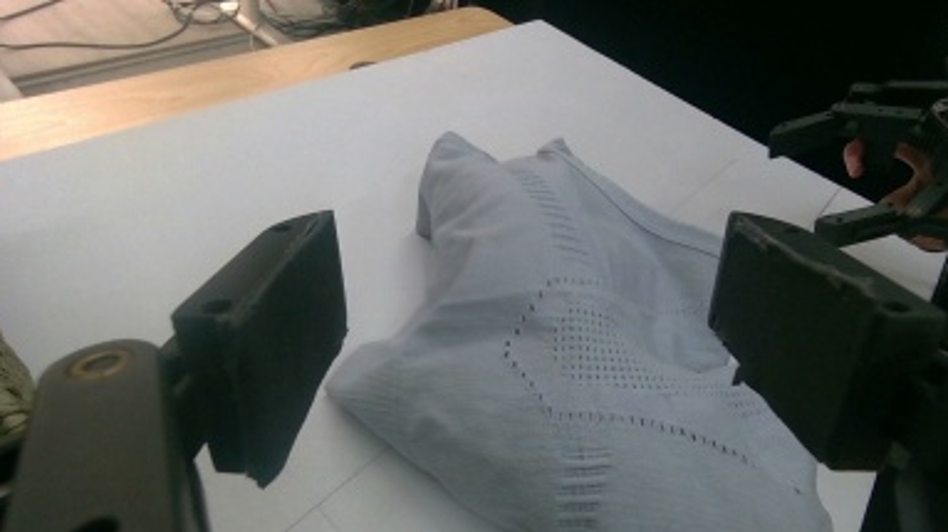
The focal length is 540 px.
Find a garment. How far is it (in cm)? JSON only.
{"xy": [587, 372], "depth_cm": 21.0}
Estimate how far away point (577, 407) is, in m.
0.203
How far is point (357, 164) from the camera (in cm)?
39.9
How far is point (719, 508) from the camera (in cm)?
19.0
